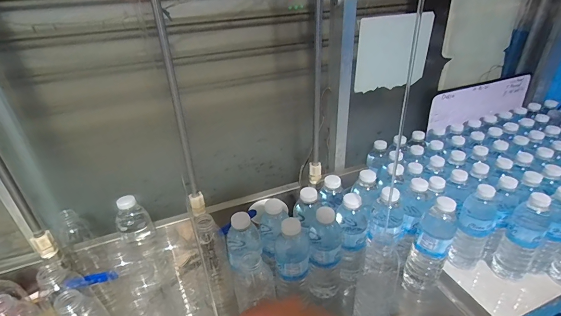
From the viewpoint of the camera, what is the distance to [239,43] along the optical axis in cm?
81.4

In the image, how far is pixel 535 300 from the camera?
666 millimetres

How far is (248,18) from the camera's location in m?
0.80

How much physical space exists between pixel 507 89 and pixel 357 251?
2.303 feet

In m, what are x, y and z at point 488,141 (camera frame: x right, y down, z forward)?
(0.530, -0.041, 0.789)

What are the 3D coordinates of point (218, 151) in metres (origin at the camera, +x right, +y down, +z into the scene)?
(-0.147, -0.014, 0.732)

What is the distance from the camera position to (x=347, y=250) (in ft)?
1.87

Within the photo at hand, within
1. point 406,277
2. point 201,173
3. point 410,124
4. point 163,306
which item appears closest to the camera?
point 163,306

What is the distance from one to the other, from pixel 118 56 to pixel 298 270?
63.0cm

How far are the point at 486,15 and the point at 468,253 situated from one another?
24.05 inches

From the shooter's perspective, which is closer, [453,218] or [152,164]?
[453,218]

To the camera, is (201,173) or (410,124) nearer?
(201,173)

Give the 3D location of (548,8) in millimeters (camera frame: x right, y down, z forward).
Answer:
(755, -421, 869)

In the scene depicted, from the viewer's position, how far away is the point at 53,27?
561 mm

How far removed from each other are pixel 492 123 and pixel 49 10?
113.6 cm

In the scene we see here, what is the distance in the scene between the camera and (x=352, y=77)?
0.72 m

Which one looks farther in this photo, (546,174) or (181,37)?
(181,37)

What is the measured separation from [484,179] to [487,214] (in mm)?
83

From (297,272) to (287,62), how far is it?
1.892 feet

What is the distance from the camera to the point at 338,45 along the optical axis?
0.68 meters

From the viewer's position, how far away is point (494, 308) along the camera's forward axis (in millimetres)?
735

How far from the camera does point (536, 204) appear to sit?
0.57m

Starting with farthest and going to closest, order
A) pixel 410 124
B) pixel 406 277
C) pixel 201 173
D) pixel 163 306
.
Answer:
pixel 410 124 > pixel 201 173 > pixel 406 277 > pixel 163 306
